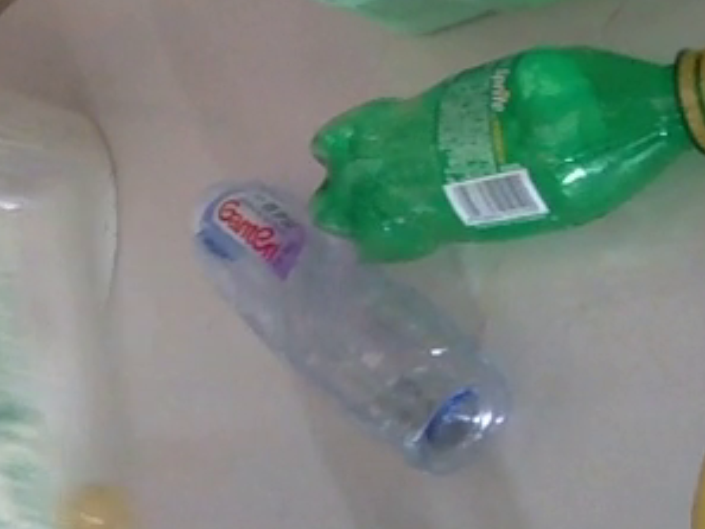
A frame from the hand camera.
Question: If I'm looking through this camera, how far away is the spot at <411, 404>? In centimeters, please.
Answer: 32.0 centimeters

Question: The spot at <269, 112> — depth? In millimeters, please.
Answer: 479 millimeters

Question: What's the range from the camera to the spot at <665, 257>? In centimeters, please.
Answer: 30.8 centimeters

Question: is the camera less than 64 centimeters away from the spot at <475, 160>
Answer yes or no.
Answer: yes

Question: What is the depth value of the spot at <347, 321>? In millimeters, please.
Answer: 346 millimeters

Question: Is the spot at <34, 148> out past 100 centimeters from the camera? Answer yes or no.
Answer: no

